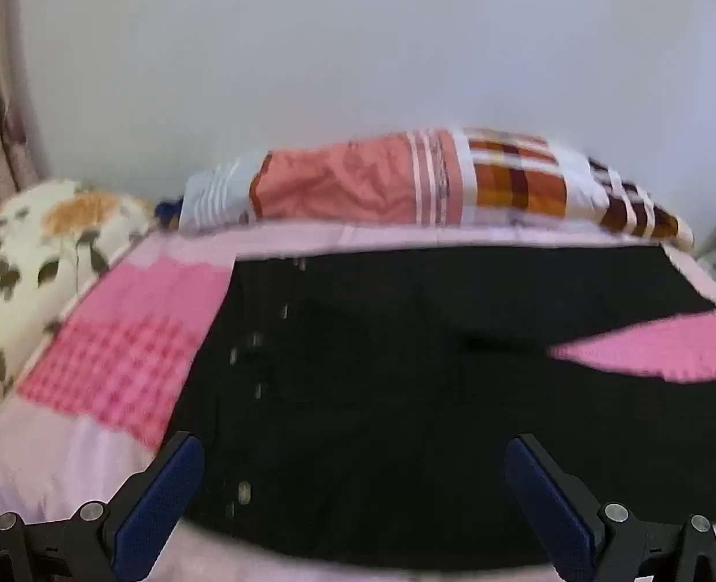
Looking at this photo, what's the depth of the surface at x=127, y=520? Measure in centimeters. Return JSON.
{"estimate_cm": 5.6}
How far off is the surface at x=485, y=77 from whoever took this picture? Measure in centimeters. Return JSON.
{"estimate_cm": 50.5}
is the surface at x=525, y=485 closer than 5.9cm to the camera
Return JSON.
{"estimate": false}
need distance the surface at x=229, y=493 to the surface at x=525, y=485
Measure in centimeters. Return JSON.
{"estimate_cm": 22.4}
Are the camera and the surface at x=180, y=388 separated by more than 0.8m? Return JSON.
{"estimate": false}
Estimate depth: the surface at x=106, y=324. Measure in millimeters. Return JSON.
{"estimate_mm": 394}
